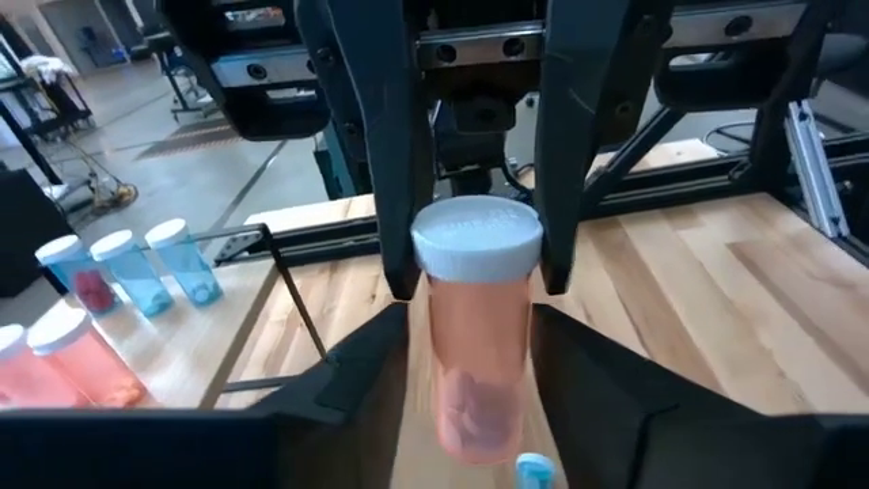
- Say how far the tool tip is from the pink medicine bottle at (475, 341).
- roughly 0.005 meters
